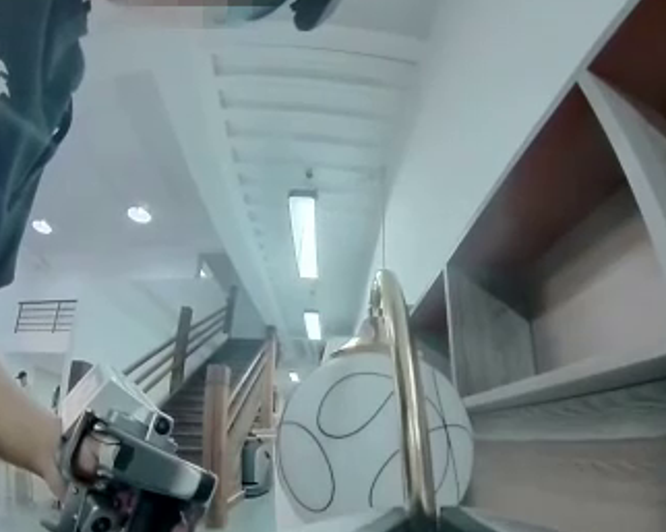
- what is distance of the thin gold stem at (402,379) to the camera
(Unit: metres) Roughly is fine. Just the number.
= 0.10
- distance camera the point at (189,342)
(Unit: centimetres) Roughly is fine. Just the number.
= 497
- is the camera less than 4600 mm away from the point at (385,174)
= yes
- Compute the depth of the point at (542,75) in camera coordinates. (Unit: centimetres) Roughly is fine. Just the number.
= 47
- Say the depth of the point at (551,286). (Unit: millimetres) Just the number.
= 363
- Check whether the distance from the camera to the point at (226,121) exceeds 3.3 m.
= no
